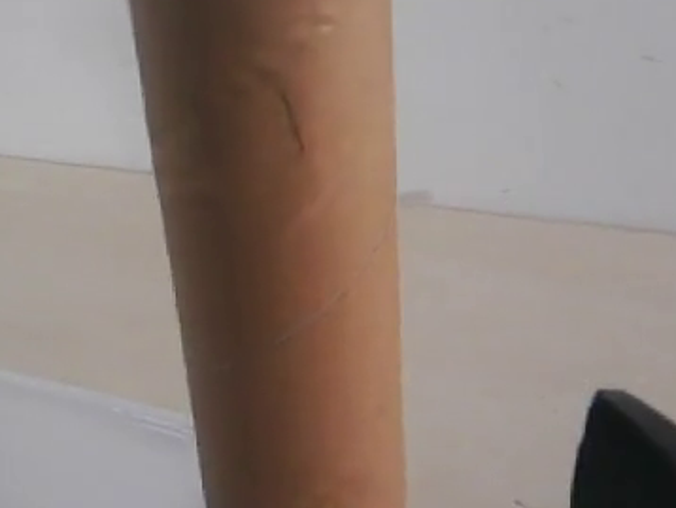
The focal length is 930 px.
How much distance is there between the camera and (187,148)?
6.56 inches

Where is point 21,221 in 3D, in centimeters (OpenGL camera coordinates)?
(-21.8, 2.2, -63.4)

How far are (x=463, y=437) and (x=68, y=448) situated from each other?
0.584ft

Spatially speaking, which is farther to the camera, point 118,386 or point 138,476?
point 118,386

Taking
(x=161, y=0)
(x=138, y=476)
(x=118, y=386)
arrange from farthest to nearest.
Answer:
(x=118, y=386) → (x=138, y=476) → (x=161, y=0)

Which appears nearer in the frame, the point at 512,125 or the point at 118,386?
the point at 118,386

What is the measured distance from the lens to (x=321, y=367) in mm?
177

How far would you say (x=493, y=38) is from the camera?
1.751 feet

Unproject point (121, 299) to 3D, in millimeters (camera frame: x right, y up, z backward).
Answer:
(-126, -26, -539)

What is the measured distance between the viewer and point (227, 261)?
0.174 metres

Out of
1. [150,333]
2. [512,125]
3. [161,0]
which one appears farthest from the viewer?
[512,125]

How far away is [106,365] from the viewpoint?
1.584 ft

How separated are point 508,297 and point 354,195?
14.03 inches

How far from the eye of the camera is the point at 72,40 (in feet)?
2.068

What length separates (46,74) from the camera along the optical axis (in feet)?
2.144

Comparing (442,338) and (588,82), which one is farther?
(588,82)

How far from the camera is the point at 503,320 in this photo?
0.497 metres

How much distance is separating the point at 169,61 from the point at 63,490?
29.3 centimetres

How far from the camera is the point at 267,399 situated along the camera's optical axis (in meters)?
0.184

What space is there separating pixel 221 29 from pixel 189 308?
0.061 meters

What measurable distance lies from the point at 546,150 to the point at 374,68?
1.344 feet

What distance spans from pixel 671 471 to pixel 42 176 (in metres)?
0.659

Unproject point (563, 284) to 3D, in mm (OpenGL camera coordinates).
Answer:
(124, -16, -524)
